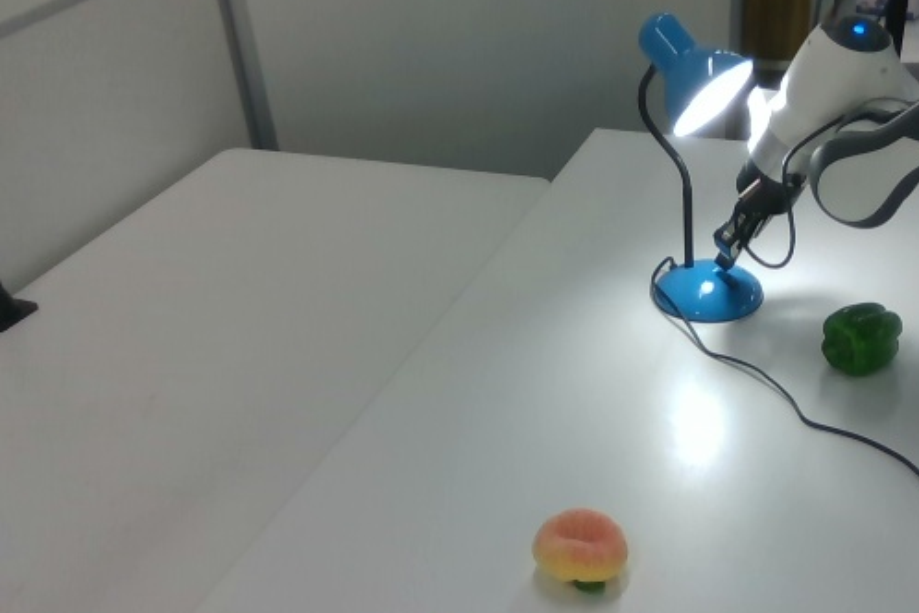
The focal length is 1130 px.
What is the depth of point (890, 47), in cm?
112.1
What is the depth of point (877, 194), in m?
1.086
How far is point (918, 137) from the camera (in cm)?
104.1
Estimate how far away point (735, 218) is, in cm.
130.6
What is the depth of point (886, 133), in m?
1.058
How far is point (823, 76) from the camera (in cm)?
112.7
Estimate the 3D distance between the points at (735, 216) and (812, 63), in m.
0.221
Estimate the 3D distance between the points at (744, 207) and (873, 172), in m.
0.236
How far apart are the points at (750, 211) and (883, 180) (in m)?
0.235
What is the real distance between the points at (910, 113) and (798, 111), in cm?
15.5
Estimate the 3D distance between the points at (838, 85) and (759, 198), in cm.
17.6
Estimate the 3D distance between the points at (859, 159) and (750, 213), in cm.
22.8
